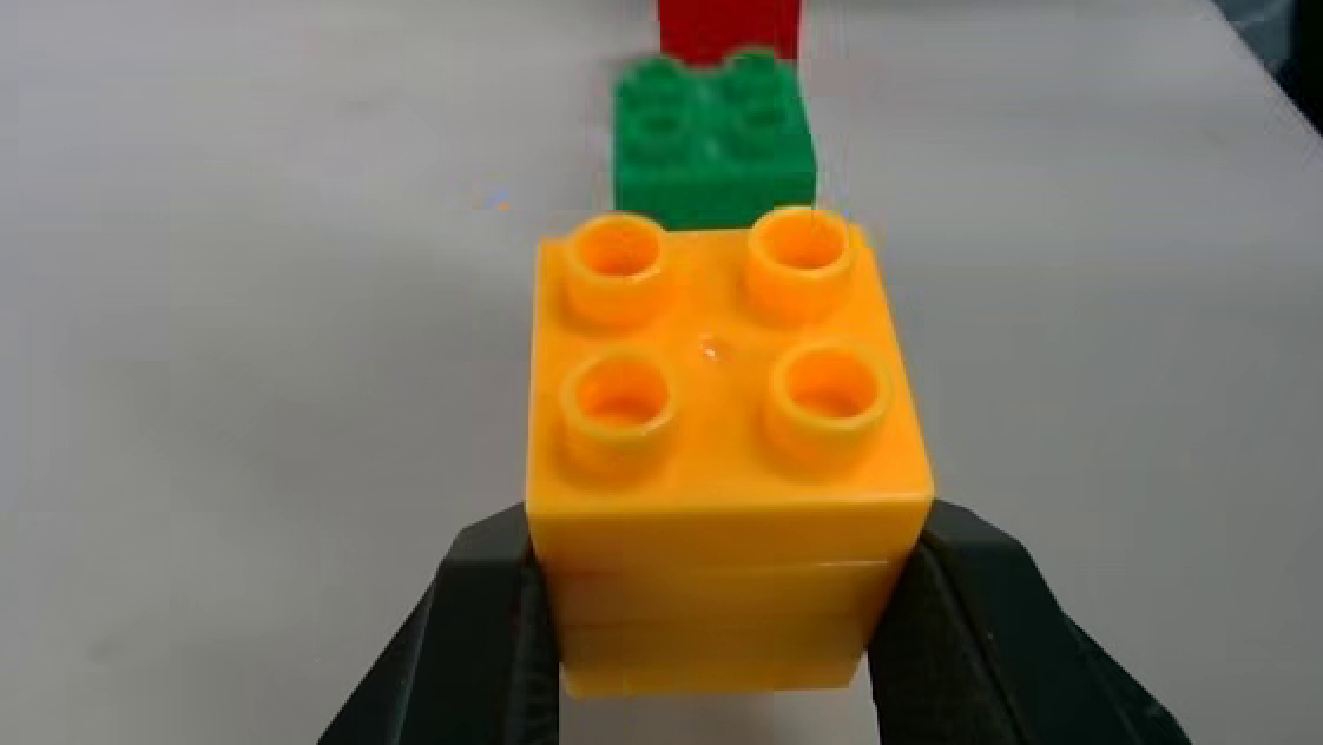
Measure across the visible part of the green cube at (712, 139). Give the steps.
Real size ~ 3.2 cm
Endpoints: (614, 139), (810, 139)
Size in pixels = 810 - 614 = 196 px
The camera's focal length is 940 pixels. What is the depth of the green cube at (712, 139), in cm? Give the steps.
Depth = focal length * real size / size in pixels = 940 * 3.2 / 196 = 15.3 cm
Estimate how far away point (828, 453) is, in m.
0.07
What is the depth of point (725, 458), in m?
0.08
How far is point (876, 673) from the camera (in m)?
0.09
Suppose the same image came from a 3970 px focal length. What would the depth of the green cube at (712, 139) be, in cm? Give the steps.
Depth = focal length * real size / size in pixels = 3970 * 3.2 / 196 = 64.8 cm
